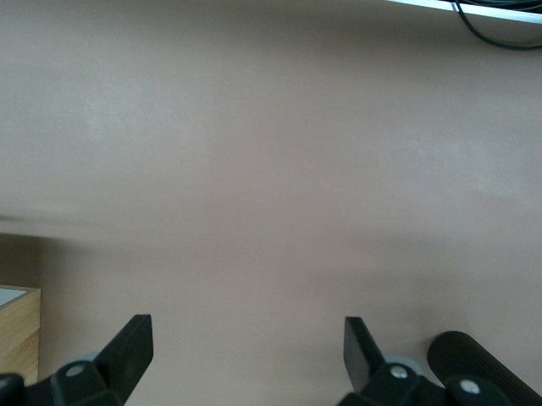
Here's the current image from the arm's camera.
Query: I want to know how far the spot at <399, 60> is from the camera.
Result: approx. 53.2 cm
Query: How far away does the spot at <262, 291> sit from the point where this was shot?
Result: approx. 57.4 cm
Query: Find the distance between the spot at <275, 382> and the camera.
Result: approx. 59.6 cm
